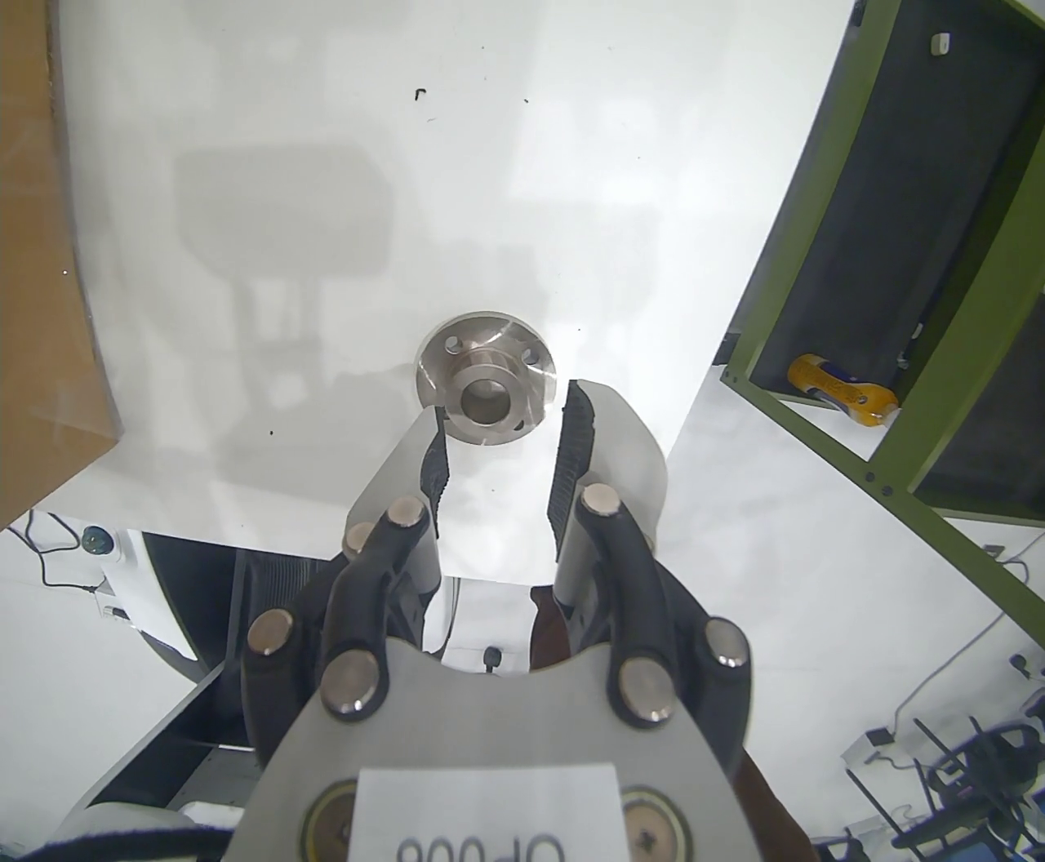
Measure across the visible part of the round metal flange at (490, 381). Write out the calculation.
True span ≈ 5.5 cm
Edges: (439, 326), (533, 427)
Span in pixels = sqrt((533 - 439)^2 + (427 - 326)^2) = 138 px
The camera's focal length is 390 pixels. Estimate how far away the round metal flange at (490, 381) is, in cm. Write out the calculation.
Distance from the camera = focal length * true span / span in pixels = 390 * 5.5 / 138 = 15.5 cm
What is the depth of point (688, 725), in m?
0.05
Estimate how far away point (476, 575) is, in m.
0.22
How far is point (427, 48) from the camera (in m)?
0.11
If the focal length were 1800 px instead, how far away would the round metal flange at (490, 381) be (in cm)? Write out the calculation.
Distance from the camera = focal length * true span / span in pixels = 1800 * 5.5 / 138 = 71.7 cm
